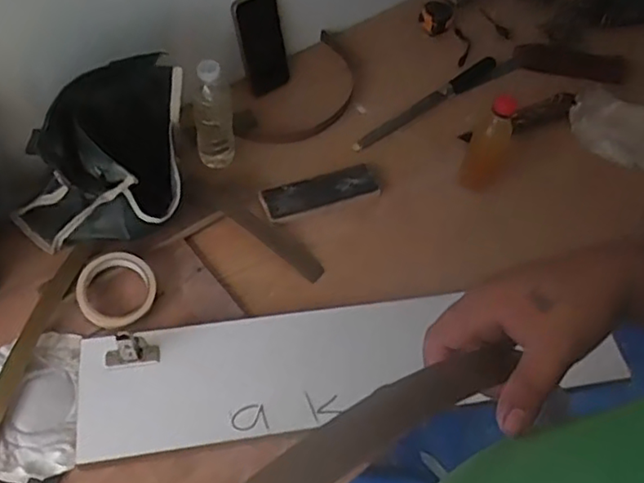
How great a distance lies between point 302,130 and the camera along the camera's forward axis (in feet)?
3.510

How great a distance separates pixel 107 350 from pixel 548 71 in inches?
34.58

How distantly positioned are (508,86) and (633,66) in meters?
0.256

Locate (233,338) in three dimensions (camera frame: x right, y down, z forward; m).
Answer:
(-0.110, 0.120, 0.791)

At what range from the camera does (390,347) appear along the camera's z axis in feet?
2.636

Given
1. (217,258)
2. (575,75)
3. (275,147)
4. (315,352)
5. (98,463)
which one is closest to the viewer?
(98,463)

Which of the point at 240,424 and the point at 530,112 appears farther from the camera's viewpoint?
the point at 530,112

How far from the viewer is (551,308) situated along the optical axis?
0.380m

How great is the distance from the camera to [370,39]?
1155 mm

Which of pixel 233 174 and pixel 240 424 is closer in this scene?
pixel 240 424

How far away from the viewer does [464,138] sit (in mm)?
1028

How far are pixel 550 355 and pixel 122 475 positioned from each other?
53.3cm

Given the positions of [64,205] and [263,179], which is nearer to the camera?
[64,205]

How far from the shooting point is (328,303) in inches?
34.50

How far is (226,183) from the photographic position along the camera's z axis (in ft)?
3.341

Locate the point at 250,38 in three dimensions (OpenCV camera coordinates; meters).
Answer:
(-0.114, -0.326, 1.010)

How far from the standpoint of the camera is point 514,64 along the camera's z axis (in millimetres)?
1126

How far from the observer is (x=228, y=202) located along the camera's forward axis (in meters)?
0.905

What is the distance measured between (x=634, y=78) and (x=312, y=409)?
34.01 inches

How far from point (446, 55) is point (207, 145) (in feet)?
1.704

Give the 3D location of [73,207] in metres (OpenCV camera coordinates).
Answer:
(-0.353, -0.048, 0.896)

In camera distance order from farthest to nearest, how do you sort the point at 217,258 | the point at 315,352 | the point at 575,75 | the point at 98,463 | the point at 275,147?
the point at 575,75 → the point at 275,147 → the point at 217,258 → the point at 315,352 → the point at 98,463

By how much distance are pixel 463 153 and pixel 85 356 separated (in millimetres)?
639
